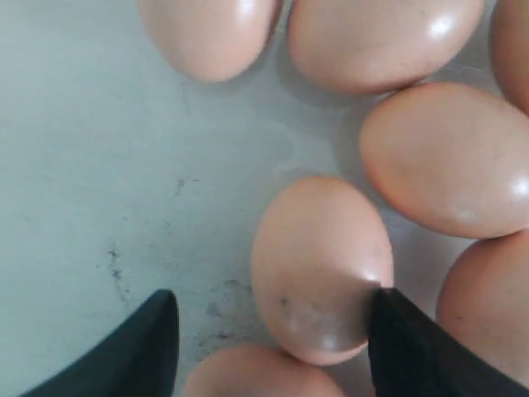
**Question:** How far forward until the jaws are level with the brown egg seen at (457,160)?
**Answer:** 1.7 cm

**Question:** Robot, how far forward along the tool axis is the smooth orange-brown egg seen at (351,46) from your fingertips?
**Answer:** 2.7 cm

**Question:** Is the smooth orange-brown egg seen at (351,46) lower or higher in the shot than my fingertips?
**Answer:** Higher

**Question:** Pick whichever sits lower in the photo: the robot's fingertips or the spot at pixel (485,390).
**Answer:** The spot at pixel (485,390)

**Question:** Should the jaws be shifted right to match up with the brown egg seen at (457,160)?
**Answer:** Yes

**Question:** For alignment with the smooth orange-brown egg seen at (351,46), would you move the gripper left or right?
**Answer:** Right

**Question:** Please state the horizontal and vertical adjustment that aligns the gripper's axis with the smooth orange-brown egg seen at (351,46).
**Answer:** Right by 2.1 cm, up by 6.8 cm

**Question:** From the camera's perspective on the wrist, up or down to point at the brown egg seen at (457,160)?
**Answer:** Up

